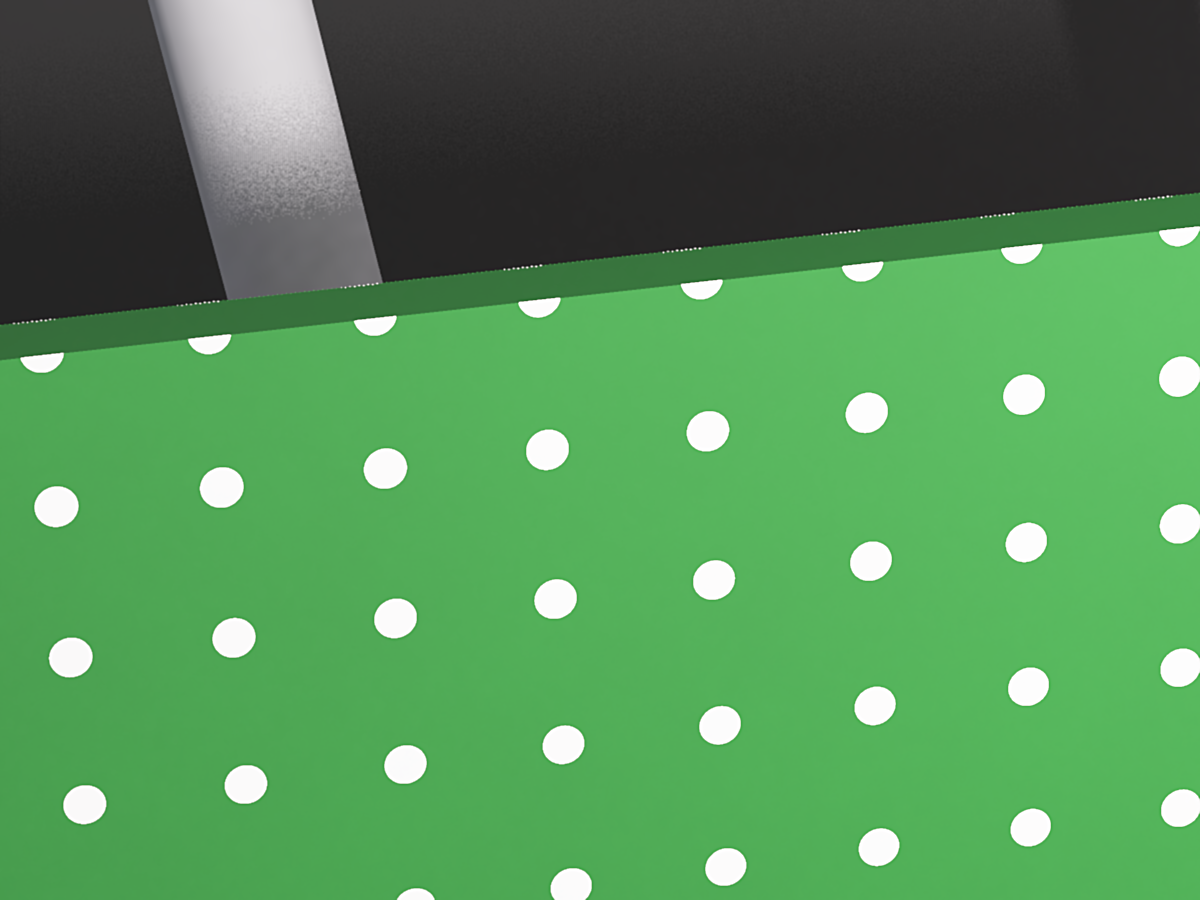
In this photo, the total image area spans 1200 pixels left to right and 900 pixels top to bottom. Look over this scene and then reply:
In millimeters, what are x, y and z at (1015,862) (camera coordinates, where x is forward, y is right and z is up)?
(1126, 92, -91)

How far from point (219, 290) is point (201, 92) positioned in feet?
2.277

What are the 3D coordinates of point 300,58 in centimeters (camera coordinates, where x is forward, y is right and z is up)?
(190.5, -11.2, 14.6)

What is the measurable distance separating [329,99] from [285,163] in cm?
3.1

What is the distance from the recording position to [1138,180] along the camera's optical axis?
105.03 inches

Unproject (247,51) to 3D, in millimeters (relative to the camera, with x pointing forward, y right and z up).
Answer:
(1892, -131, 148)

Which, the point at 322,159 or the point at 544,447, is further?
the point at 322,159

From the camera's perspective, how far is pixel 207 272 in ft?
8.497

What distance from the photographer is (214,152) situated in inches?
75.44

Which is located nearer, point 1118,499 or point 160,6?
point 1118,499

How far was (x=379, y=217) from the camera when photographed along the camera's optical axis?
8.518 feet

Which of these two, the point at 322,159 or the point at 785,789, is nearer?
the point at 785,789

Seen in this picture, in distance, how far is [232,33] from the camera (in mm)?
1888

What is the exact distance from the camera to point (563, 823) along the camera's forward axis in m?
1.101

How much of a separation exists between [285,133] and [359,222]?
0.055 m

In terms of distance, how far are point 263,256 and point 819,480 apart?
870 mm

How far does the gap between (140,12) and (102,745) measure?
1490 mm

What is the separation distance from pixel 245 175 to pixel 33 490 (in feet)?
2.865

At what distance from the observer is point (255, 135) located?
6.258 feet

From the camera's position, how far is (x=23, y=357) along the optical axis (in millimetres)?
1039

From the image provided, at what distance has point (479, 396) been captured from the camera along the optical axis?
106.0cm
